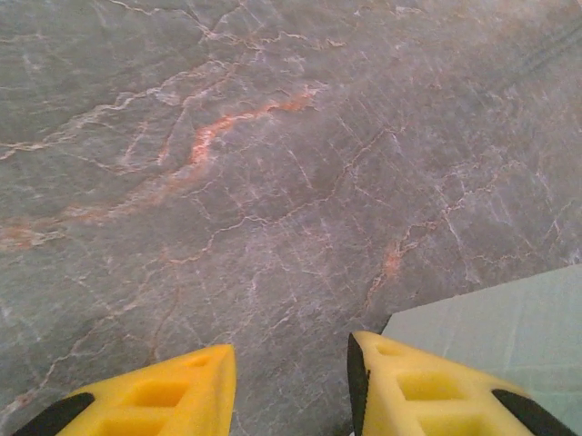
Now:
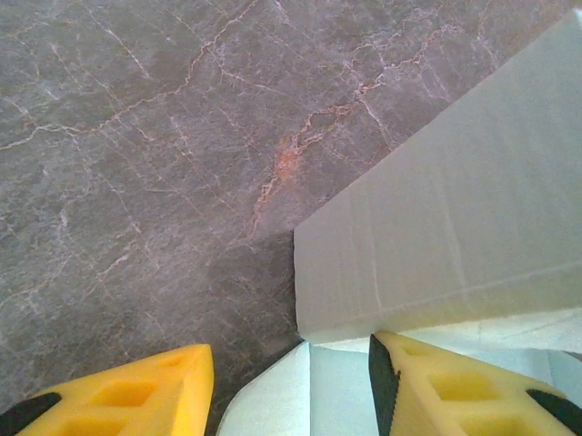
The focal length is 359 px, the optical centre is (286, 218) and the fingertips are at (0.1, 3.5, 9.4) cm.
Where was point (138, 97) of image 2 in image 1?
[303, 201]
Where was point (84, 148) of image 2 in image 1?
[269, 235]
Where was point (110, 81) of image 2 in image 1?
[288, 188]
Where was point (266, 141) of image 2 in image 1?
[379, 244]
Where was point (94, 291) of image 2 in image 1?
[266, 339]
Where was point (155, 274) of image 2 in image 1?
[302, 335]
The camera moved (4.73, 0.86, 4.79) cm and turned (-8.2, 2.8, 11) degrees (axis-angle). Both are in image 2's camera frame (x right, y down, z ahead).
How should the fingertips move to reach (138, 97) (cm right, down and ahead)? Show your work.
Same point in image 1: (303, 201)
Lens distortion: small
With the camera's turn undone = (303, 201) rotated by (8.2, -2.8, -11) degrees = (277, 148)
Parallax in x = 277 − 138 = 139 px
Pixels from centre = 277 − 286 = -9 px
Depth = (focal length × move right − pixels from centre × move ahead) ÷ parallax = (359 × 4.73 − (-9) × 4.79) ÷ 139 = (1698.07 − (-43.11)) ÷ 139 = 1741.18 ÷ 139 = 12.5 cm
Right of the camera = (x − centre x) × depth ÷ focal length = (138 − 286) × 12.5 ÷ 359 = -5.2 cm
Down from the camera = (y − centre y) × depth ÷ focal length = (97 − 218) × 12.5 ÷ 359 = -4.2 cm
Offset = (right, down, depth) − fingertips = (-5.2, -4.2, 12.5) − (0.1, 3.5, 9.4) = (-5.3, -7.7, 3.1) cm
If I closed now, would that point be between the fingertips? no
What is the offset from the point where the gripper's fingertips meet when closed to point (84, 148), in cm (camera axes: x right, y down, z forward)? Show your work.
Same point in image 1: (269, 235)
Lens distortion: small
With the camera's turn undone = (269, 235) rotated by (8.2, -2.8, -11) degrees = (250, 188)
Parallax in x = 250 − 84 = 166 px
Pixels from centre = 250 − 286 = -36 px
Depth = (focal length × move right − pixels from centre × move ahead) ÷ parallax = (359 × 4.73 − (-36) × 4.79) ÷ 166 = (1698.07 − (-172.44)) ÷ 166 = 1870.51 ÷ 166 = 11.3 cm
Right of the camera = (x − centre x) × depth ÷ focal length = (84 − 286) × 11.3 ÷ 359 = -6.4 cm
Down from the camera = (y − centre y) × depth ÷ focal length = (148 − 218) × 11.3 ÷ 359 = -2.2 cm
Offset = (right, down, depth) − fingertips = (-6.4, -2.2, 11.3) − (0.1, 3.5, 9.4) = (-6.5, -5.7, 1.9) cm
If I closed now, would that point be between the fingertips? no
